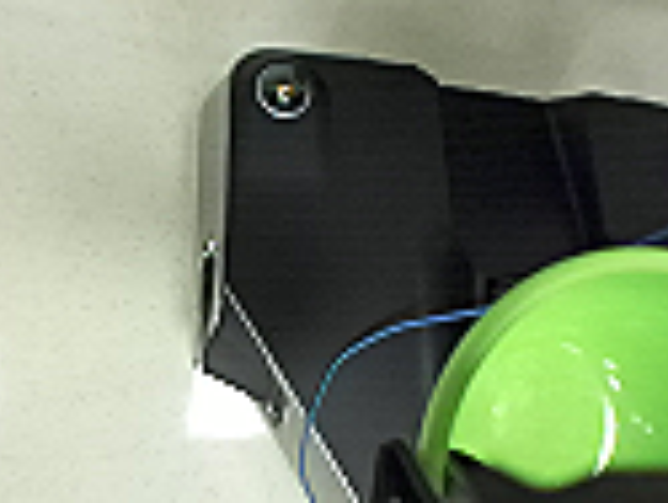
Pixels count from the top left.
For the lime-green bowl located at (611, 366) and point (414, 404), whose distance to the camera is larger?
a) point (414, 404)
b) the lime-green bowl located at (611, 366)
a
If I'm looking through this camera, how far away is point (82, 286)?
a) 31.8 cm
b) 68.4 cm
b
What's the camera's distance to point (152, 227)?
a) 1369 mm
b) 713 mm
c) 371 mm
b
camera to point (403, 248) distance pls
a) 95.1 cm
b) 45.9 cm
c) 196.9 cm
b
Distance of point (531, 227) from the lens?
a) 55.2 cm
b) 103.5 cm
a
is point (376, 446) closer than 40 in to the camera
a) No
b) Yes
b
